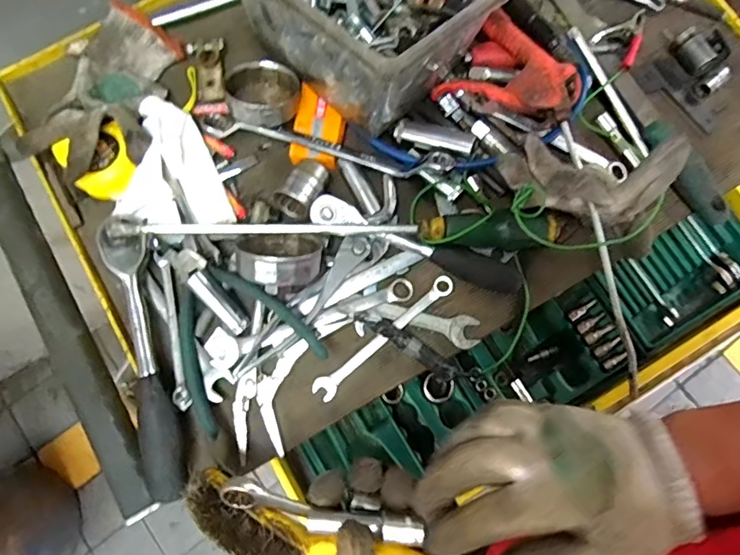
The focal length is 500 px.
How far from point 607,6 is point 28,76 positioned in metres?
0.595

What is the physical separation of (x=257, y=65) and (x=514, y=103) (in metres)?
0.242

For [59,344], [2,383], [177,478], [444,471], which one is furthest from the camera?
[2,383]

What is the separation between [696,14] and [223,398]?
23.88 inches

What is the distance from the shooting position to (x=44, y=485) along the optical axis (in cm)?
129.8

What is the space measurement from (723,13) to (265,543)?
64.6 cm

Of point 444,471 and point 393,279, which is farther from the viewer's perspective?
point 393,279

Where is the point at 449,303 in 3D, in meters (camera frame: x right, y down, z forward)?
(0.074, 0.024, 0.466)

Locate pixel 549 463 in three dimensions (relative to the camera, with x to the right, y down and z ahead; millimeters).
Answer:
(103, 106, 287)

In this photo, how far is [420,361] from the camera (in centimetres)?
44.9

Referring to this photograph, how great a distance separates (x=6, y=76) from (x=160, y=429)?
39.0 centimetres

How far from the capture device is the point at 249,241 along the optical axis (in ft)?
1.466

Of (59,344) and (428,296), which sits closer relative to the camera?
(428,296)

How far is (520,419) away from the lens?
31.6cm

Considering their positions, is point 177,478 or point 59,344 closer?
point 177,478

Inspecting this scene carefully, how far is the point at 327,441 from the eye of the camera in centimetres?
53.1

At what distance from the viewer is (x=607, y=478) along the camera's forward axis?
280 mm

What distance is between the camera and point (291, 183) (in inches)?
17.62

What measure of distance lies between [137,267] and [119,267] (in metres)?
0.014

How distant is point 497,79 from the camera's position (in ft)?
1.581

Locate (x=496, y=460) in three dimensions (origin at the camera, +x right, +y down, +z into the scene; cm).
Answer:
(7.4, 10.8, 29.6)

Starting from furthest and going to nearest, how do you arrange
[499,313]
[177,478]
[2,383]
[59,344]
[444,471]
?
1. [2,383]
2. [59,344]
3. [499,313]
4. [177,478]
5. [444,471]

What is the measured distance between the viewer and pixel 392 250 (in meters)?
0.464
